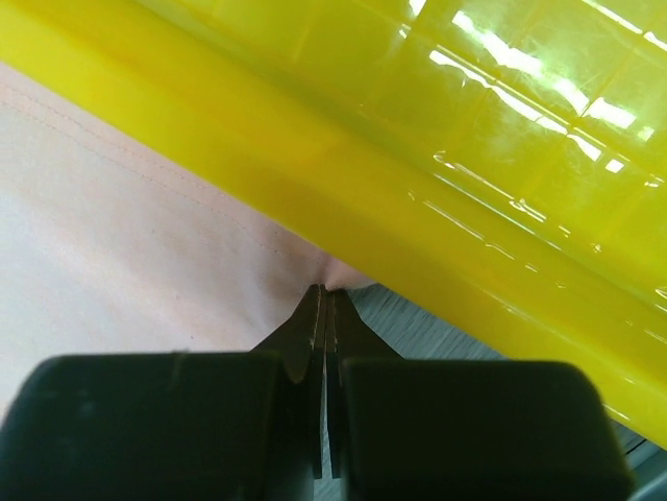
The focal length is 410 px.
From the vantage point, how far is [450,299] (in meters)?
0.076

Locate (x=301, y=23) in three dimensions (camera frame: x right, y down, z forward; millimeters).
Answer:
(-10, -68, 122)

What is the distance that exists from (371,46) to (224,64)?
0.043m

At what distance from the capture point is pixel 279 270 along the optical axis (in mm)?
151

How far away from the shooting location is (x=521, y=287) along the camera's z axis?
8.3 centimetres

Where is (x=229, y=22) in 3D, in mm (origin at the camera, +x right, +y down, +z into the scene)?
(-33, -70, 125)

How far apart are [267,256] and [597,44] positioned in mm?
120

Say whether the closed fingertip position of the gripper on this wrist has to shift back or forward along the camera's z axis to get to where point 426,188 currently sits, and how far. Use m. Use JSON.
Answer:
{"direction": "back", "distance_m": 0.036}

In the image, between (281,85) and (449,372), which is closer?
(449,372)

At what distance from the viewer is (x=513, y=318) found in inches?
2.96

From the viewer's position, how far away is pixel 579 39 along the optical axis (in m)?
0.110

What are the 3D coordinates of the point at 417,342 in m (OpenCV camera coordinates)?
(0.031, 0.035, 0.152)

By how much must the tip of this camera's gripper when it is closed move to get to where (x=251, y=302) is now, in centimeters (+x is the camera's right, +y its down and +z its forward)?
(-3.0, 0.2, 1.0)

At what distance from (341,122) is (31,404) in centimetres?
11.2

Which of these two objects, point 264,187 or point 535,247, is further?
point 535,247

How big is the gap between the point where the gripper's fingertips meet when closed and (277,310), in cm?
2.1

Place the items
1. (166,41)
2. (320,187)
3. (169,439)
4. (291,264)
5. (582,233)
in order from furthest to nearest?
(291,264) > (582,233) > (166,41) > (320,187) > (169,439)

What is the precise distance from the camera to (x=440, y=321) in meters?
0.148

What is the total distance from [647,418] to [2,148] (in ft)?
0.719

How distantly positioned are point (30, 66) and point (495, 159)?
117mm

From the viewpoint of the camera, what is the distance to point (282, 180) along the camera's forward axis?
0.073 metres

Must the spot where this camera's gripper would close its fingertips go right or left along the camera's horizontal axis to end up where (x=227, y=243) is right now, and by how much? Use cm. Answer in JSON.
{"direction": "left", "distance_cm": 3.8}

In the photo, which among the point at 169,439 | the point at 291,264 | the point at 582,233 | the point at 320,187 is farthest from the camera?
the point at 291,264

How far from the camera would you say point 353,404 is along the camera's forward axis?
34 mm

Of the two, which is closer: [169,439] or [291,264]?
[169,439]

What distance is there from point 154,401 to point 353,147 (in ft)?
0.296

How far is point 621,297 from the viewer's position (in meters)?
0.118
